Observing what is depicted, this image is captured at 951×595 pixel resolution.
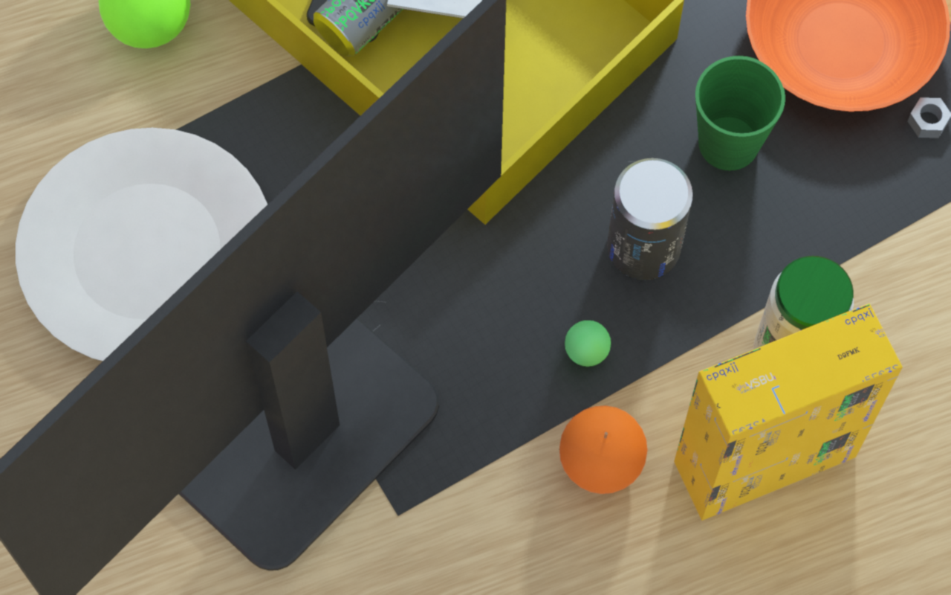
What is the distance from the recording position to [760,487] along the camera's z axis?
1.930 m

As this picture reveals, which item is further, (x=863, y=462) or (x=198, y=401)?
(x=863, y=462)

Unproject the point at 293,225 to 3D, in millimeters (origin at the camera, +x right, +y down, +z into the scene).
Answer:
(-130, -51, 1631)

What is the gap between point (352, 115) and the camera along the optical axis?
2.094 meters

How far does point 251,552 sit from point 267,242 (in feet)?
1.351

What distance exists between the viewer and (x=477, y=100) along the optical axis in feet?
5.777

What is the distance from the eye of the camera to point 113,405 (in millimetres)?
1592

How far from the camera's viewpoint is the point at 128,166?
81.24 inches

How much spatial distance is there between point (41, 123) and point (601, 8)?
52.8 cm

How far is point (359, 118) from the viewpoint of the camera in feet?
5.279

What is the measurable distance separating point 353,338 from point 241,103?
25.8 cm

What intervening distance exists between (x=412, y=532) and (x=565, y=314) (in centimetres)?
23.9

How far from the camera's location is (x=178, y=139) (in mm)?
2065

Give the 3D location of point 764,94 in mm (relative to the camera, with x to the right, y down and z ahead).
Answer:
(257, -180, 2034)

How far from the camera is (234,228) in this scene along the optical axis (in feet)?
6.700

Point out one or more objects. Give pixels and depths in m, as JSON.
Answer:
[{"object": "plate", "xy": [126, 230], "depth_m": 2.047}, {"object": "ball", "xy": [588, 343], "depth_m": 1.971}]

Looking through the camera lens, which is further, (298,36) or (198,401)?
(298,36)

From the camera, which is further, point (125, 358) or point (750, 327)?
point (750, 327)
